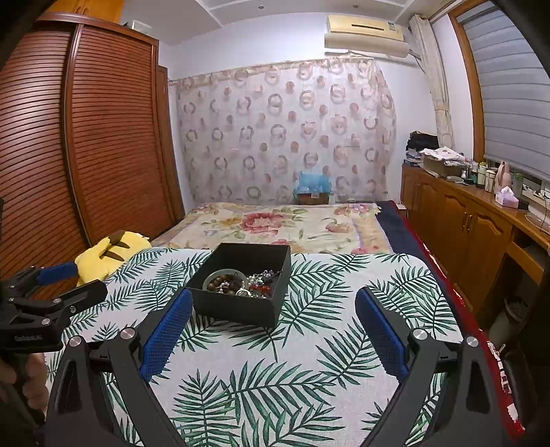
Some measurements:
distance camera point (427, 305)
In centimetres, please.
24.7 cm

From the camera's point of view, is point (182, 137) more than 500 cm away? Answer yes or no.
No

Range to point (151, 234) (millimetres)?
1189 mm

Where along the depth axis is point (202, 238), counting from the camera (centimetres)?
114.1 cm

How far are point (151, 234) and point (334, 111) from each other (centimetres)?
192.0 cm

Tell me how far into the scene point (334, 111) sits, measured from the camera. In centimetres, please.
178.9 cm

